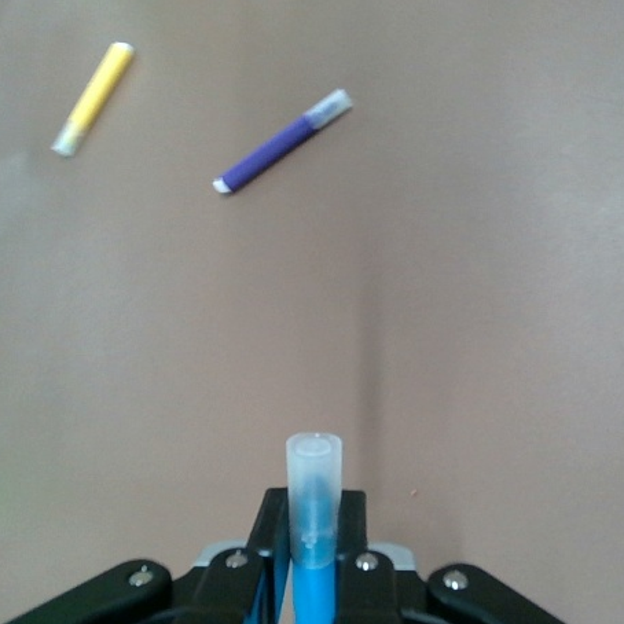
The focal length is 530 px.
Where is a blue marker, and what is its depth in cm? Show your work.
Position in the image: (327, 109)
Endpoints: (218, 190), (347, 96)
Size in the image = sqrt((347 - 218)^2 + (190 - 96)^2) = 160 px
Actual size ≈ 13.3 cm
Depth = focal length * actual size / size in the image = 530 * 13.3 / 160 = 44.1 cm
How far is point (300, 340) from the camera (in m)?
0.400
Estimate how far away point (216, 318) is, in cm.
43.4
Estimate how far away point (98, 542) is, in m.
0.427
